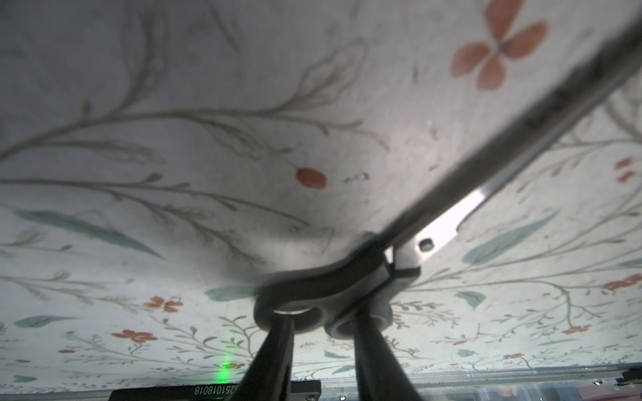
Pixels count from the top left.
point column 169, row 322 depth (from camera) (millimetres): 110
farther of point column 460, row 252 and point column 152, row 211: point column 460, row 252
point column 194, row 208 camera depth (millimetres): 60
